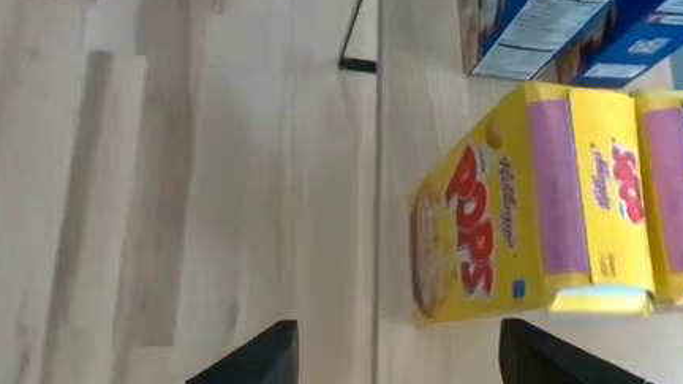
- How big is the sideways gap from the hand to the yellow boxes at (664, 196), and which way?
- Right 86 mm
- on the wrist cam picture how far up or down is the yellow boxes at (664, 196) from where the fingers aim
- Up 16 mm
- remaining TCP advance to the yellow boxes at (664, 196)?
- 60 mm
